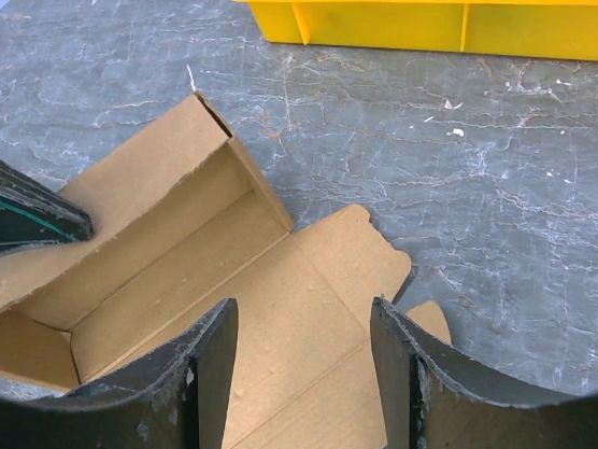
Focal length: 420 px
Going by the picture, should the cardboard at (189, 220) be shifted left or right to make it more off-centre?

left

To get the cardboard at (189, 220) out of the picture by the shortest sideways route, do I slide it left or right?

left

